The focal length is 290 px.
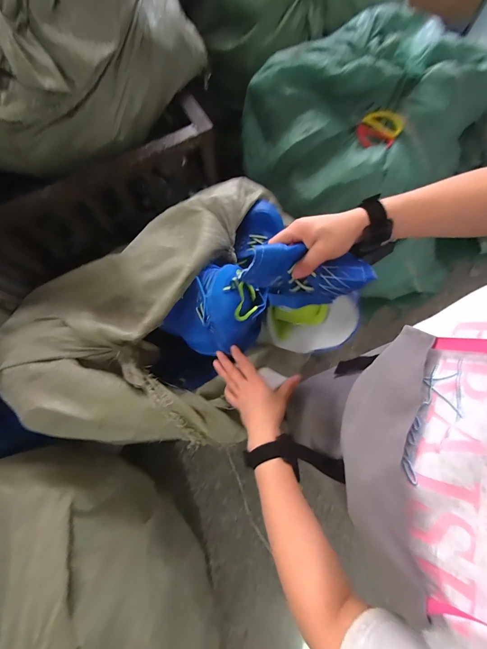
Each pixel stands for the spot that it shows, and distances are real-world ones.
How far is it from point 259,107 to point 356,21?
34.8 centimetres

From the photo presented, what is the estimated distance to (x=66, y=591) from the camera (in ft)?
1.877

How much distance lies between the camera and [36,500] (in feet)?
1.924

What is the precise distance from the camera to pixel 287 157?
0.790 meters

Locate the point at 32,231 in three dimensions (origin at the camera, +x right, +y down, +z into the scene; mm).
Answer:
(-532, -234, 725)

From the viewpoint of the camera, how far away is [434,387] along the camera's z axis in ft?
0.728

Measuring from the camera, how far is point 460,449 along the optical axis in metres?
0.187

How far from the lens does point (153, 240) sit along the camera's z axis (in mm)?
615

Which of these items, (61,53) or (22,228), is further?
(22,228)

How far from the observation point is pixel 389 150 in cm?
77.2

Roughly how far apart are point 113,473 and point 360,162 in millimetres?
1052

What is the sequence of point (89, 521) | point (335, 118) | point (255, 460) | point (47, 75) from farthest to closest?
point (335, 118)
point (89, 521)
point (47, 75)
point (255, 460)

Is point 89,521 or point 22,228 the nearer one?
point 89,521

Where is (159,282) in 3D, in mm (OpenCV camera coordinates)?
(-181, -90, 624)

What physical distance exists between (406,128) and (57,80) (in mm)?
823

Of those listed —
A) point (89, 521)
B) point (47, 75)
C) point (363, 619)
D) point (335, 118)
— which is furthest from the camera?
point (335, 118)

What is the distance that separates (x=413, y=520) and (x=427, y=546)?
0.015 m

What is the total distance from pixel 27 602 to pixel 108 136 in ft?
3.266

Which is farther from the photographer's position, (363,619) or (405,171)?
(405,171)

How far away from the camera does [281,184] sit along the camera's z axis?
835mm

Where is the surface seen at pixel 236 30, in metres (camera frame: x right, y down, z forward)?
(-0.023, -1.054, 1.033)

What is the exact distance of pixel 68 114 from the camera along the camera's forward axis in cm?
59.5

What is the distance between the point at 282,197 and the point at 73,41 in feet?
1.839
